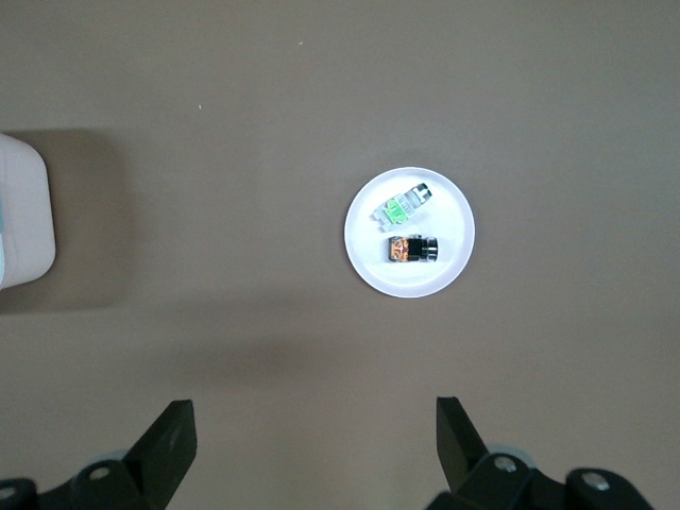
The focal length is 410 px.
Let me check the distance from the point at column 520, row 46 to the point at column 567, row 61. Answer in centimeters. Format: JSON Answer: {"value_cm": 7.3}
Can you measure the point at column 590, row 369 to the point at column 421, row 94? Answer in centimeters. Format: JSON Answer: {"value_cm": 48.2}
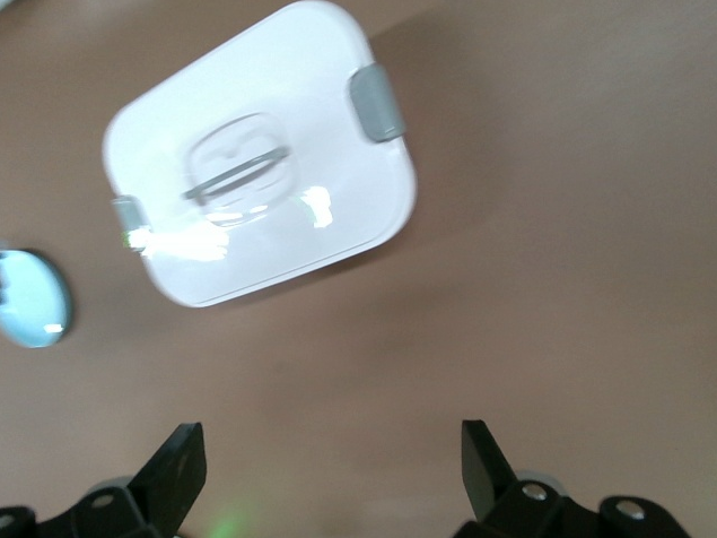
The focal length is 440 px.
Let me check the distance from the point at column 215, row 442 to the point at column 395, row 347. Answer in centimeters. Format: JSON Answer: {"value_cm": 38.1}
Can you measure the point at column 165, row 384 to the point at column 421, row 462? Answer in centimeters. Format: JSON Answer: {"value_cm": 45.2}
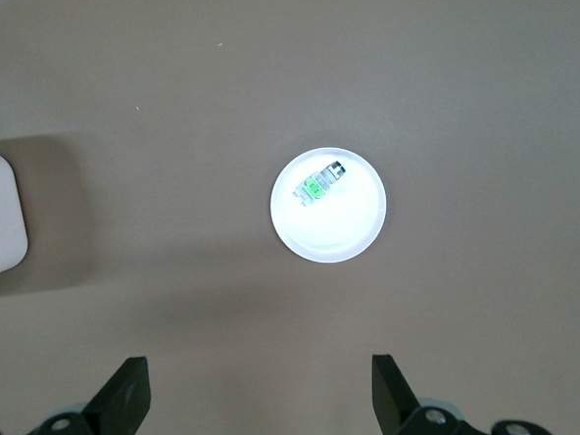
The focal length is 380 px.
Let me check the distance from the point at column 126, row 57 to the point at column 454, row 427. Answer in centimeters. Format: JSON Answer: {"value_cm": 66.9}
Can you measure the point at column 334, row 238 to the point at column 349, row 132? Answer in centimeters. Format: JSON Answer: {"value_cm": 17.3}
